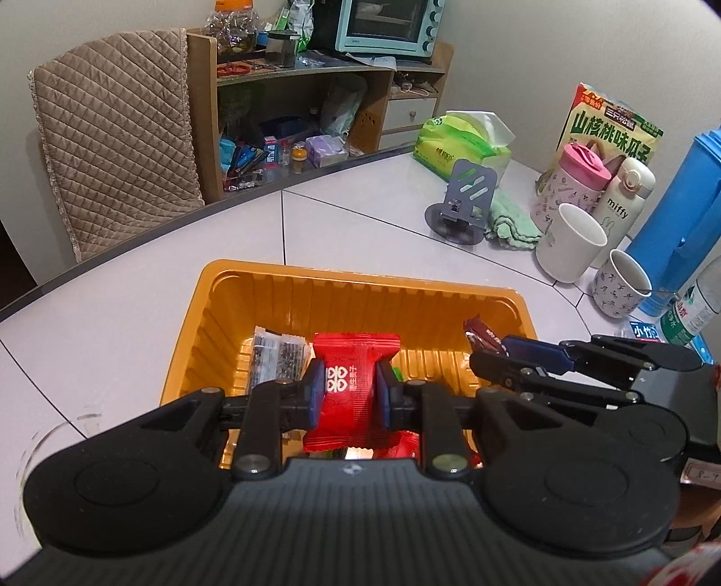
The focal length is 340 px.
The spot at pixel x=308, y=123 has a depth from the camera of 114 centimetres.
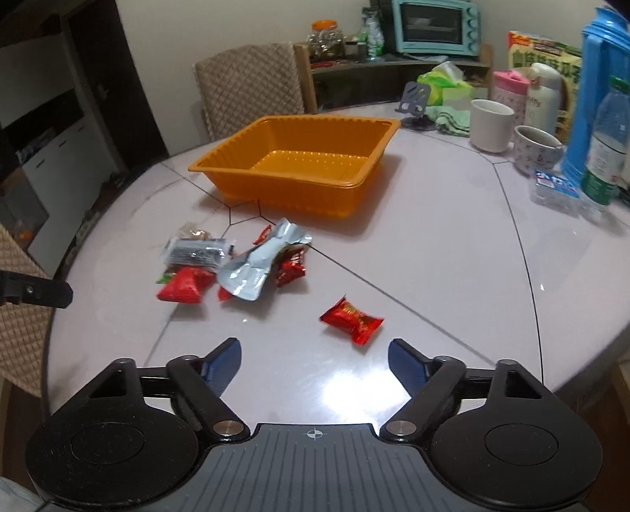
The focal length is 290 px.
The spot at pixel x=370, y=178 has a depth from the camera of 40 centimetres.
